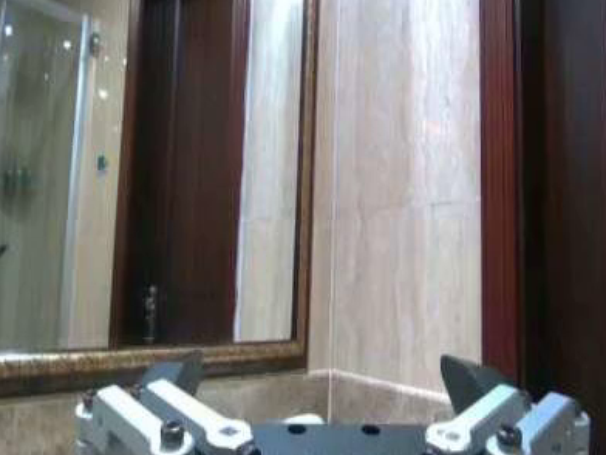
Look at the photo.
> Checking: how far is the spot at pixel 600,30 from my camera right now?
91.1 cm, roughly.
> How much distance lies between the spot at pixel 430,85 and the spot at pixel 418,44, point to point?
It's about 8.0 cm.
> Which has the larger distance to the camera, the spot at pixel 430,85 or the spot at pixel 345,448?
The more distant is the spot at pixel 430,85.
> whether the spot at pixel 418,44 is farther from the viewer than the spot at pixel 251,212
no
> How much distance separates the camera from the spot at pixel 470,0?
Around 99.0 cm.
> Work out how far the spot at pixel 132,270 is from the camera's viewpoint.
Around 168.1 cm.
